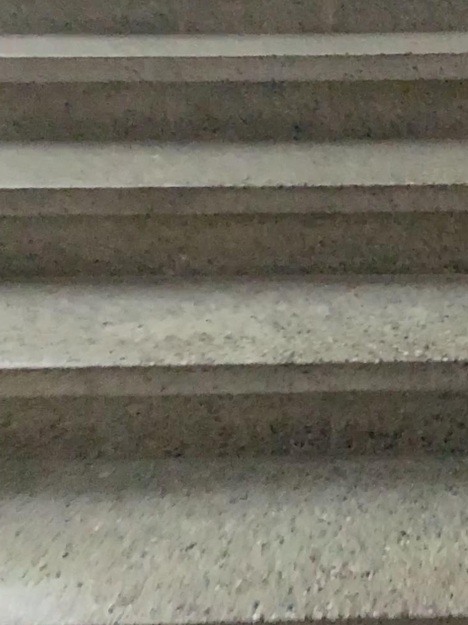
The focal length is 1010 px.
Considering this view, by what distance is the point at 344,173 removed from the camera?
5.22 feet

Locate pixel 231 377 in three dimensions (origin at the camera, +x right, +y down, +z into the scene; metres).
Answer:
(0.00, 0.09, 1.36)

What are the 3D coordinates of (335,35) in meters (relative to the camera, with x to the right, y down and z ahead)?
(0.19, -0.53, 1.88)

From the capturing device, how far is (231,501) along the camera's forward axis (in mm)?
1309

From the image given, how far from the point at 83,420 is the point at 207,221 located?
1.24 ft

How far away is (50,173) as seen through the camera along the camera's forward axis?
64.4 inches

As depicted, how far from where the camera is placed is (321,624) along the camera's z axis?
1112mm

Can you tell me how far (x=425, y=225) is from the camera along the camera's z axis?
156 centimetres

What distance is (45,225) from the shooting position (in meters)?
1.61

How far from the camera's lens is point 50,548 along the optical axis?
123cm

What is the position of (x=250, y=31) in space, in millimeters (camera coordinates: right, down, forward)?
(32, -581, 2058)

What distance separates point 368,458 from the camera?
1.39 meters

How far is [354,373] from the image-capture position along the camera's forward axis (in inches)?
52.6
